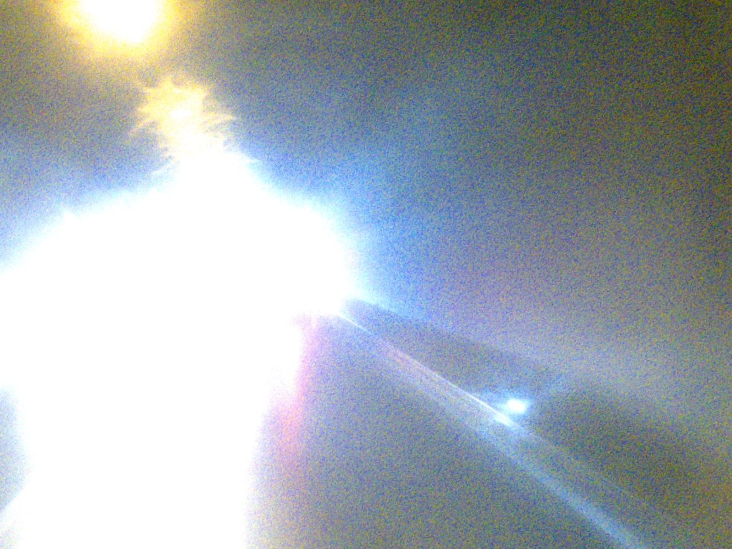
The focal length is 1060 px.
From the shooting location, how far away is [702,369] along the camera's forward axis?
30.2ft

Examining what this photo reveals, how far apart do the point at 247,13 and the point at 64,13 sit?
303cm

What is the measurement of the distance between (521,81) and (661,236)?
4.68 metres

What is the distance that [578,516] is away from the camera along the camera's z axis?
22.4ft

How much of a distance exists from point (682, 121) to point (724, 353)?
85.9 inches

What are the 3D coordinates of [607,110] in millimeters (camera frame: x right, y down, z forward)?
(2602, -1687, 11687)

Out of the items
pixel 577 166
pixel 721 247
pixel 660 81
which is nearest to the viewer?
pixel 721 247

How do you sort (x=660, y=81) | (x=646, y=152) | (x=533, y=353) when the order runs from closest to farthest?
1. (x=660, y=81)
2. (x=646, y=152)
3. (x=533, y=353)

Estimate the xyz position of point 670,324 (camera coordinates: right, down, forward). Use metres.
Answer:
(2.71, 0.42, 9.75)

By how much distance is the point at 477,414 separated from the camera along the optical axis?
34.0 ft

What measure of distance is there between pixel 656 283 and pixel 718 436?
7.07 ft

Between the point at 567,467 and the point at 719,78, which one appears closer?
the point at 567,467

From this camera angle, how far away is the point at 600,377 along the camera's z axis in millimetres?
11644

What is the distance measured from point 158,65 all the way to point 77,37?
2.81m

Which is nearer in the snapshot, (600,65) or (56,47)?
(600,65)

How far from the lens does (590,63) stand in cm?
1188

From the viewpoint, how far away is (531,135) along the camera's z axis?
580 inches

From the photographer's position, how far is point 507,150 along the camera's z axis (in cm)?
1618

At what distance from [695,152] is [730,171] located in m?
0.68

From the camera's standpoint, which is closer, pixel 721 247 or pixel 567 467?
pixel 567 467

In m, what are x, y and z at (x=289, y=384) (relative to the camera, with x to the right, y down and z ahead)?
(-1.96, 2.69, 27.01)

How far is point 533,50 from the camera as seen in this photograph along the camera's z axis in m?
13.3

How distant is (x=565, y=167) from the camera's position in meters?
13.6
